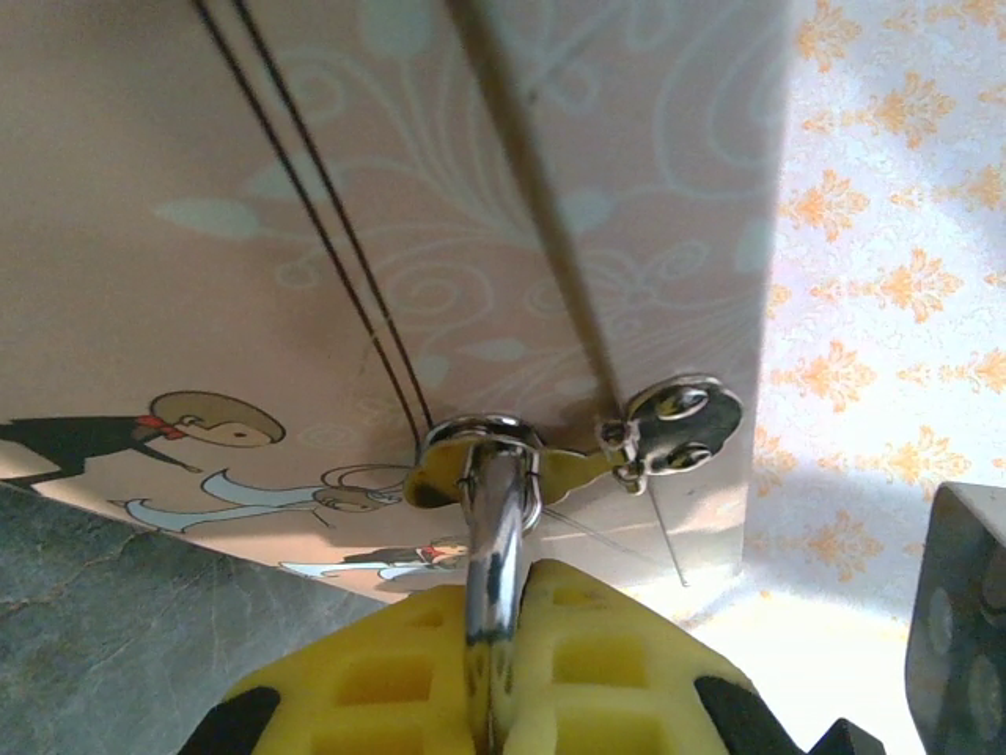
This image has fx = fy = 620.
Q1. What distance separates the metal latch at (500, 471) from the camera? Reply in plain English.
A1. The metal latch at (500, 471) appears at a camera distance of 2.6 inches.

